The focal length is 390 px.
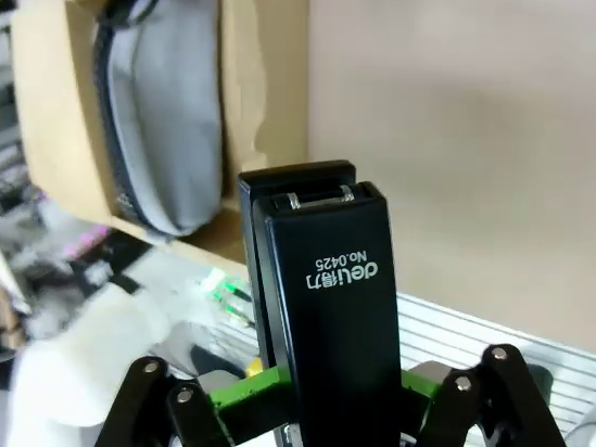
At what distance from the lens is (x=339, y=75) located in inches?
10.91

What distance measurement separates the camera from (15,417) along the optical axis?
1.304 ft

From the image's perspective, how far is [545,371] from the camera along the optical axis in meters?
0.458

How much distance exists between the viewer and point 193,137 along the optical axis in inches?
12.54

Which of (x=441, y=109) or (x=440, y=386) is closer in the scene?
(x=440, y=386)

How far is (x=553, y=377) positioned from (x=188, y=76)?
0.593 metres

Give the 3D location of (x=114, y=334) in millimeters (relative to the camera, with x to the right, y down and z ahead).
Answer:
(-247, 148, 480)

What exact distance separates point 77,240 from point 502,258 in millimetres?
2333

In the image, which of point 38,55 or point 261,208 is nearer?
point 261,208

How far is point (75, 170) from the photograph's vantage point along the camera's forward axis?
14.41 inches

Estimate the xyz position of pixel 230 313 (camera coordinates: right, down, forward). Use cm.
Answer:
(-11.6, 15.3, 66.1)

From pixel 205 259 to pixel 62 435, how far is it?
1.116 feet

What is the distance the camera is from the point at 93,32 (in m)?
0.292

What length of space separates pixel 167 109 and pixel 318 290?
0.823 ft

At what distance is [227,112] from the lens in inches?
13.38

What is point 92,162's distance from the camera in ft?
1.128

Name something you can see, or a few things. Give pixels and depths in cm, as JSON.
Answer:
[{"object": "black stapler", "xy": [330, 322], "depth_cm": 9.4}]

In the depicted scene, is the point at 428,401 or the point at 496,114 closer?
the point at 428,401
